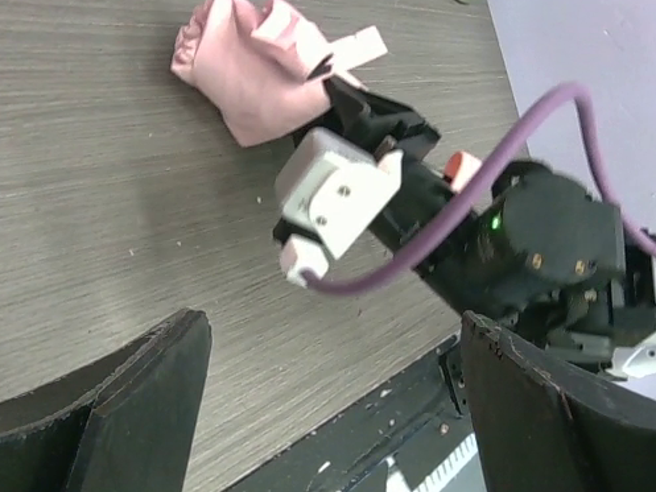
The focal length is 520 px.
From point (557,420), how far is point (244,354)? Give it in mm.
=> 324
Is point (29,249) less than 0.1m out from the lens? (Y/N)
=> N
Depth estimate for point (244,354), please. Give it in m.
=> 0.38
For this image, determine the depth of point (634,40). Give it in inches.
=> 26
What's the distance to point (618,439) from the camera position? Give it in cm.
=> 6
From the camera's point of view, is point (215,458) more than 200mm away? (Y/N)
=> Y
